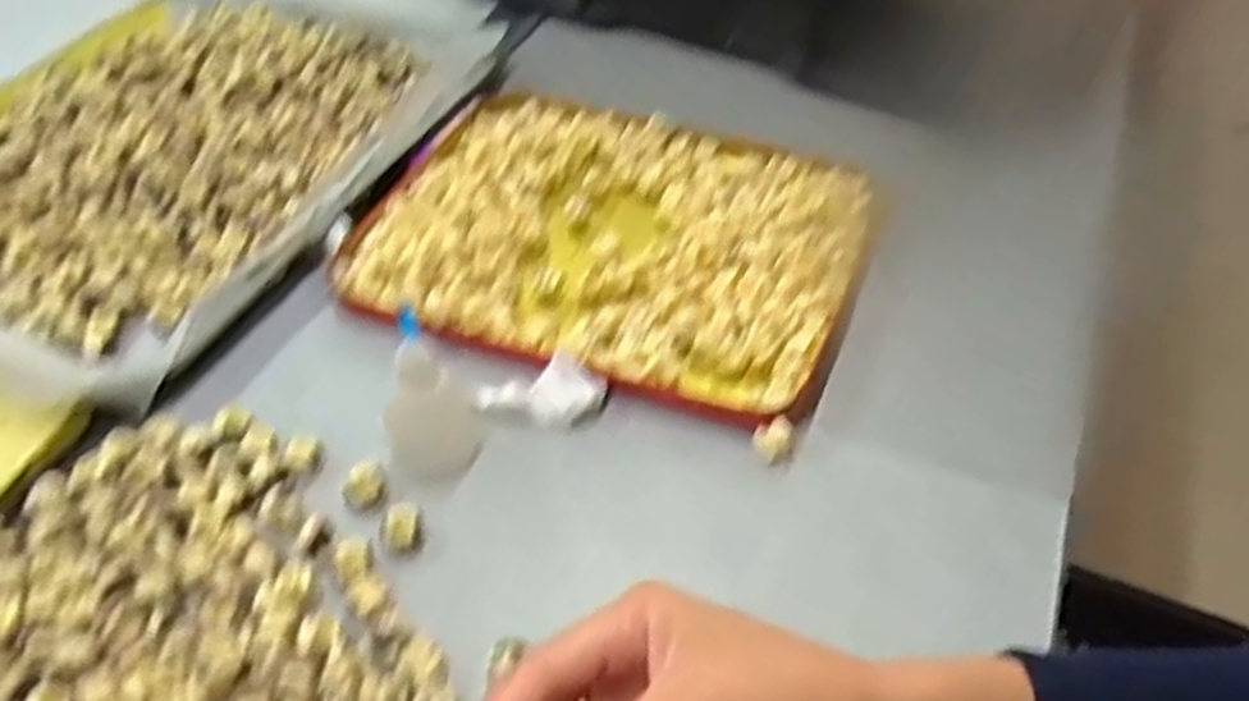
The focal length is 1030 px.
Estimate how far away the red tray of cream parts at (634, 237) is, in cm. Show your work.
Edges: (390, 189), (843, 312)
Real span ≈ 24.8 cm
Apparent span = sqrt((843 - 390)^2 + (312 - 189)^2) = 469 px
Distance = focal length * real span / apparent span = 1030 * 24.8 / 469 = 54.5 cm
